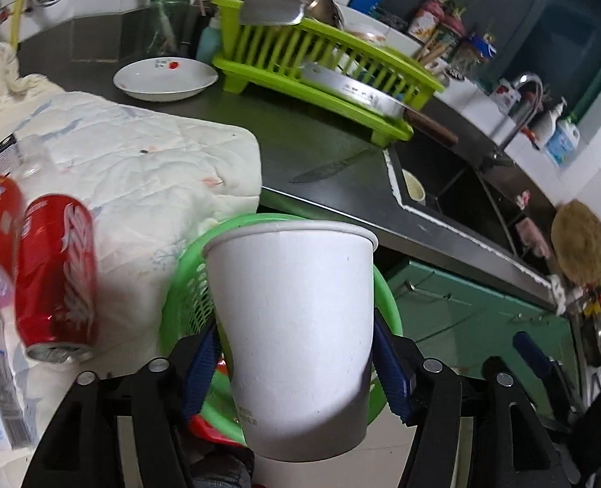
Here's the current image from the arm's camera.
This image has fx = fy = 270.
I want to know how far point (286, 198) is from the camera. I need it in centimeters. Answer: The camera is 32.3 centimetres from point (286, 198).
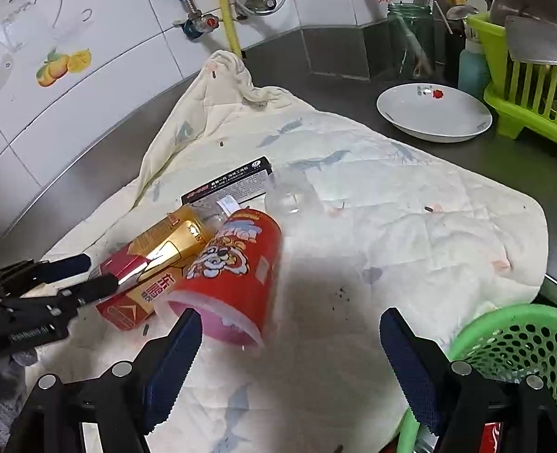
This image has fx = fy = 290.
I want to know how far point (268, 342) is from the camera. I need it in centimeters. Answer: The camera is 22.8 centimetres from point (268, 342).
